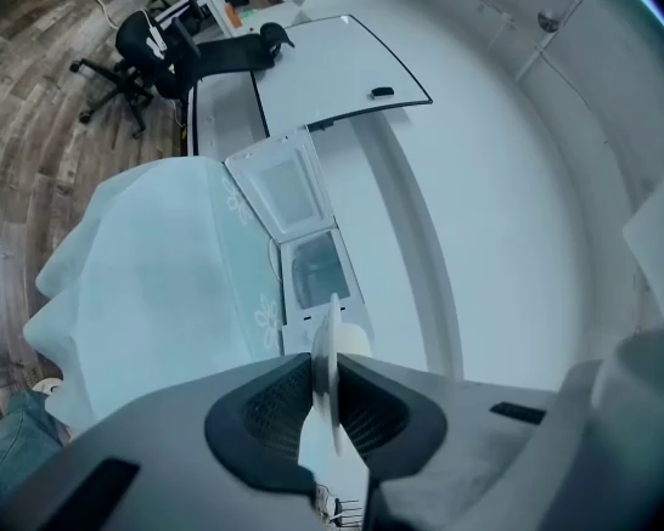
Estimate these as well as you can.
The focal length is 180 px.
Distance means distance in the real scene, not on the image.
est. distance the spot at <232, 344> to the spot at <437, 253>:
39.7 inches.
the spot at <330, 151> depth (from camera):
41.3 inches.
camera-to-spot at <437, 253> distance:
36.6 inches.
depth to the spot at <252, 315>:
15.8 inches.
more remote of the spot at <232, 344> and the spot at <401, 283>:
The spot at <401, 283>.
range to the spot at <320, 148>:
41.4 inches.
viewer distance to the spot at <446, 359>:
39.8 inches.
